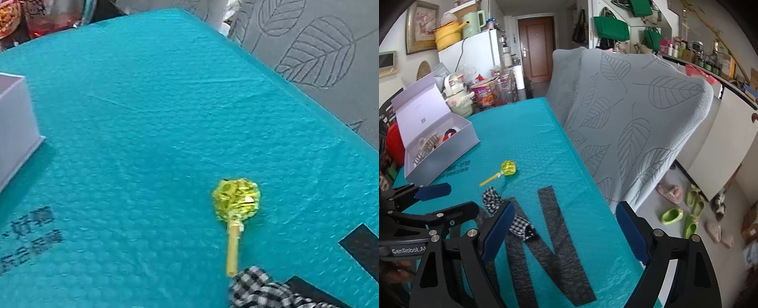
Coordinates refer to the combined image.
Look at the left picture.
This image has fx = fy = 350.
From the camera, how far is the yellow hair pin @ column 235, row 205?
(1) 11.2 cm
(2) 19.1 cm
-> (2) 19.1 cm
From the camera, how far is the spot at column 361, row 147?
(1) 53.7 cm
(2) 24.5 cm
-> (2) 24.5 cm
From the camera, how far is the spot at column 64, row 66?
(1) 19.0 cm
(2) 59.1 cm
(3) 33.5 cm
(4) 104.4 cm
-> (3) 33.5 cm
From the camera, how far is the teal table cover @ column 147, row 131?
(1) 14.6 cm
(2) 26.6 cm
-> (2) 26.6 cm
